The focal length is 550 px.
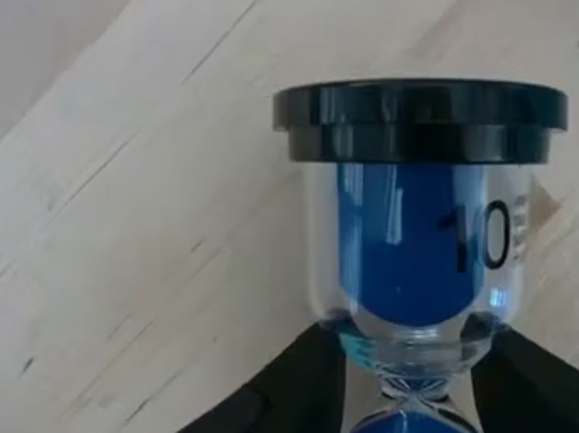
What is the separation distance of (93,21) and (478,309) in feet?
0.305

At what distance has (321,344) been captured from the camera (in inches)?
3.51

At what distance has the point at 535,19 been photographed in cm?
11.2

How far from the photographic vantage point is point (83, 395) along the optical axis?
122 mm

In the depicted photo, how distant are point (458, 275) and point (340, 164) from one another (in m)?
0.024

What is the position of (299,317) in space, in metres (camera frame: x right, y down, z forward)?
(0.002, 0.022, 0.119)

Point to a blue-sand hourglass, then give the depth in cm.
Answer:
[412, 256], 8.0 cm

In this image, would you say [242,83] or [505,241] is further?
[242,83]

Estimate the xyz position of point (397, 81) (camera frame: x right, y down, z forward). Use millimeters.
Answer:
(15, -19, 75)

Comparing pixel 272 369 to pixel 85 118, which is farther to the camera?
pixel 85 118

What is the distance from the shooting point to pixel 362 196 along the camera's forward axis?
3.22 inches

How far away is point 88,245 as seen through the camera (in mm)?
120

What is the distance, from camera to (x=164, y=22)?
0.115 m

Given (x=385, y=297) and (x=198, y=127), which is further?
(x=198, y=127)

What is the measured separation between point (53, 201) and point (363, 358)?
7.3 cm

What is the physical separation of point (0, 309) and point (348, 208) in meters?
0.082

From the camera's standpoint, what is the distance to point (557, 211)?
0.114 m

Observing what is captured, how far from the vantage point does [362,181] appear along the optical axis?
81 millimetres
